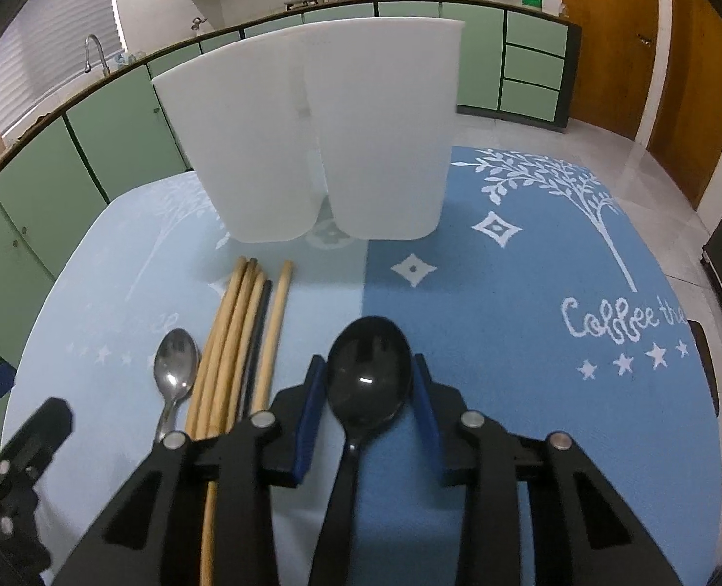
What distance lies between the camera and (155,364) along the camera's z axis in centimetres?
13.0

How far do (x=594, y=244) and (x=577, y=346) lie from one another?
8.9cm

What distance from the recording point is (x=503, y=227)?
0.176 m

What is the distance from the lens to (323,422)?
117 millimetres

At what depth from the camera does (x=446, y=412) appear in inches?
3.25

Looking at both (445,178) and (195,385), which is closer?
(195,385)

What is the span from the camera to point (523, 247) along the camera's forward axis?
164 mm

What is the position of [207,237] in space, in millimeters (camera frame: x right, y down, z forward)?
(-116, -42, 202)

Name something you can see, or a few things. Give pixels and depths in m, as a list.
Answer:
- black spoon (369, 377): 0.106 m
- darker placemat (538, 313): 0.136 m
- metal spoon (174, 362): 0.131 m

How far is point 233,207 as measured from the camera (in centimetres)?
16.7

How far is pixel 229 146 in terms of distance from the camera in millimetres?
129

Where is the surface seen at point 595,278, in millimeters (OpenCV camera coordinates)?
(145, -9, 144)

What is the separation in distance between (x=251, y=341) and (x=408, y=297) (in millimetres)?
82

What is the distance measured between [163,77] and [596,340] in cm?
25.6

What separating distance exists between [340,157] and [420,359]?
0.101m

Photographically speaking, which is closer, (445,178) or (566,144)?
(445,178)

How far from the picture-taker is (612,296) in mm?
135

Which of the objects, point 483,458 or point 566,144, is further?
point 566,144
